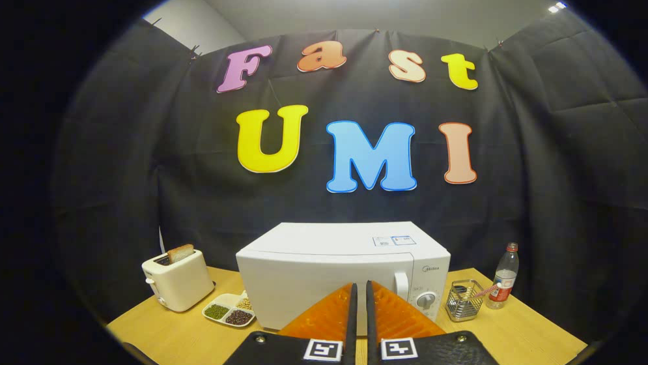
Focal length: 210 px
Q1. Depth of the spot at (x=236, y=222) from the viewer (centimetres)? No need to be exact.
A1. 81 cm.

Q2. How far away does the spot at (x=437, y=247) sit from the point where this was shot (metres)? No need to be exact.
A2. 0.33 m.

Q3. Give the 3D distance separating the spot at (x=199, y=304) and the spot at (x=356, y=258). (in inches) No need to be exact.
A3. 21 in.

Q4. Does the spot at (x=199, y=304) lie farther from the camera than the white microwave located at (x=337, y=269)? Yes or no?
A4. Yes.

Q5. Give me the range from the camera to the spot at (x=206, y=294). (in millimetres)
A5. 518 mm.

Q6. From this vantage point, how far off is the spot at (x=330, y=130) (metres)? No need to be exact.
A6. 0.80 m.

